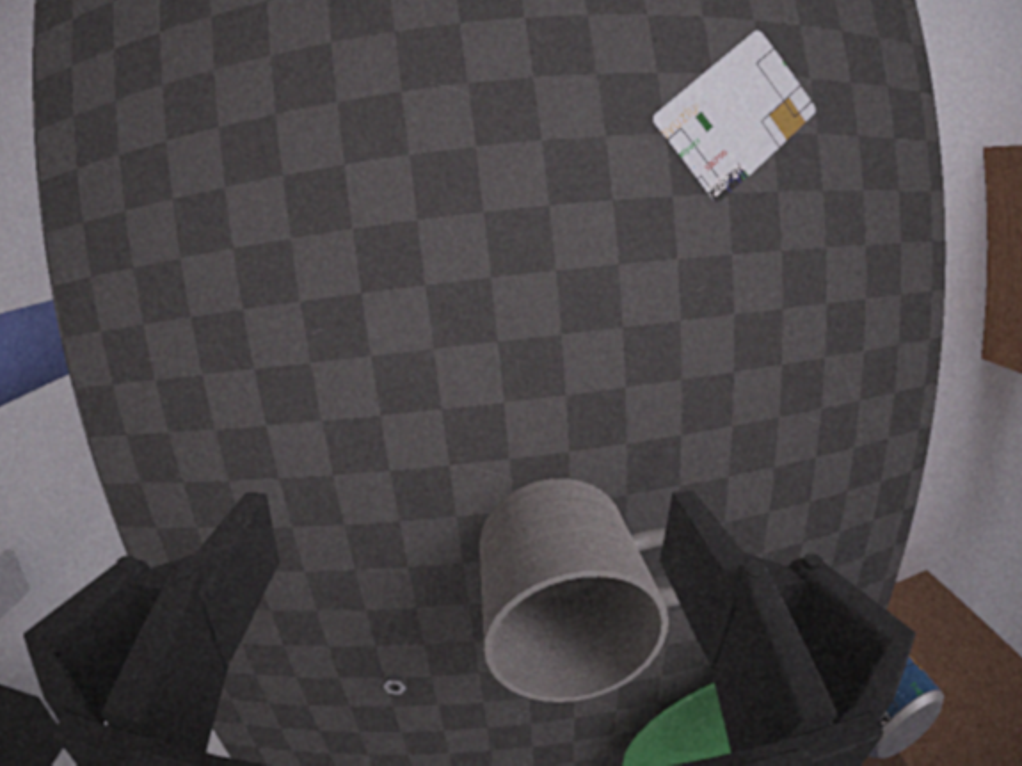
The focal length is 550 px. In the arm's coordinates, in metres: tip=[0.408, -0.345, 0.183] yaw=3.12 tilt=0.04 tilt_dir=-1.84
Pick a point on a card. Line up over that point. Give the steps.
Card: pixel (734, 116)
Going straight down, the gripper lands at: (466, 385)
Offset right in the picture: about 0.137 m
Offset up in the picture: about 0.138 m
Picture right, in the arm's axes = (cos(yaw), sin(yaw)) = (cos(3.12), sin(3.12)) = (-1.000, 0.022)
Picture up, in the arm's axes = (-sin(yaw), cos(yaw)) = (-0.022, -1.000)
Move = offset right * picture right + offset up * picture up = 0.137 * (-1.000, 0.022) + 0.138 * (-0.022, -1.000) = (-0.140, -0.135) m
Target = tip + move = (0.408, -0.345) + (-0.140, -0.135) = (0.268, -0.480) m
Length of the move = sqrt((-0.140)^2 + (-0.135)^2) = 0.194 m
Already lined up (within 0.02 m)? 0.194 >= 0.02, so no
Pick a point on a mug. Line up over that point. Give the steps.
Mug: pixel (576, 615)
Going straight down, the gripper lands at: (466, 385)
Offset right in the picture: about 0.061 m
Offset up in the picture: about -0.128 m
Picture right, in the arm's axes = (cos(yaw), sin(yaw)) = (cos(3.12), sin(3.12)) = (-1.000, 0.022)
Picture up, in the arm's axes = (-sin(yaw), cos(yaw)) = (-0.022, -1.000)
Move = offset right * picture right + offset up * picture up = 0.061 * (-1.000, 0.022) + (-0.128) * (-0.022, -1.000) = (-0.058, 0.129) m
Target = tip + move = (0.408, -0.345) + (-0.058, 0.129) = (0.350, -0.216) m
Length of the move = sqrt((-0.058)^2 + 0.129^2) = 0.141 m
Already lined up (within 0.02 m)? 0.141 >= 0.02, so no
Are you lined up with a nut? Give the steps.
Nut: pixel (395, 683)
Going straight down, the gripper lands at: (466, 385)
Offset right in the picture: about -0.046 m
Offset up in the picture: about -0.202 m
Picture right, in the arm's axes = (cos(yaw), sin(yaw)) = (cos(3.12), sin(3.12)) = (-1.000, 0.022)
Picture up, in the arm's axes = (-sin(yaw), cos(yaw)) = (-0.022, -1.000)
Move = offset right * picture right + offset up * picture up = -0.046 * (-1.000, 0.022) + (-0.202) * (-0.022, -1.000) = (0.050, 0.201) m
Target = tip + move = (0.408, -0.345) + (0.050, 0.201) = (0.458, -0.144) m
Length of the move = sqrt(0.050^2 + 0.201^2) = 0.207 m
Lined up (within 0.02 m)? 0.207 >= 0.02, so no
